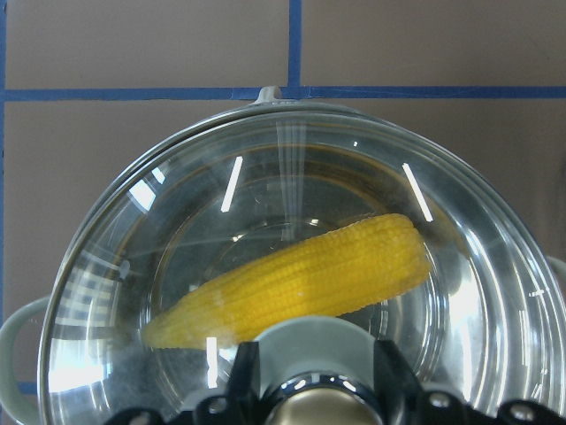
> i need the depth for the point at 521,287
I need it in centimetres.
Looks like 20.2cm.
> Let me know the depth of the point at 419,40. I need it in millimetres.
Its depth is about 331mm.
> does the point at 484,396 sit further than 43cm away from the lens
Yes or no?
No
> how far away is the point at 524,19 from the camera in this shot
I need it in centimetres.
33.2cm, roughly.
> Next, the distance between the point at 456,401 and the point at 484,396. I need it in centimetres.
approx 13.3cm
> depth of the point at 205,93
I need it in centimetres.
Approximately 33.1cm.
